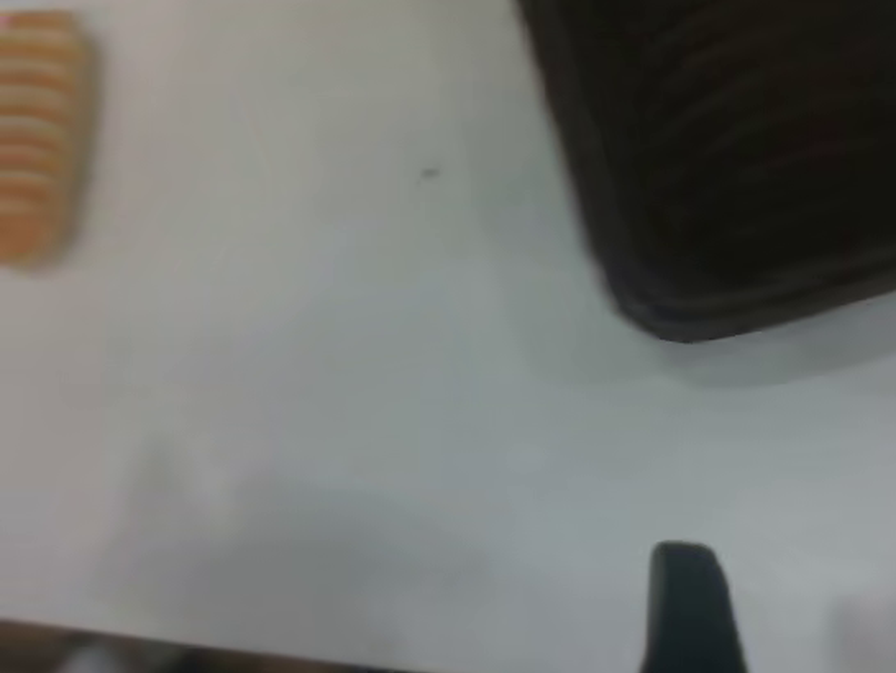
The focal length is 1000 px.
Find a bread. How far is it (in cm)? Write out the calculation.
Position in the image: (45, 71)
Opposite edges: (44, 12), (44, 260)
Span in pixels = 260 - 12 = 248 px
Real span ≈ 14.1 cm
Depth = focal length · real span / span in pixels = 1000 · 14.1 / 248 = 56.9 cm
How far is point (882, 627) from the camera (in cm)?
39.5
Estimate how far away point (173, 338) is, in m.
0.521
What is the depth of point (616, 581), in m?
0.429
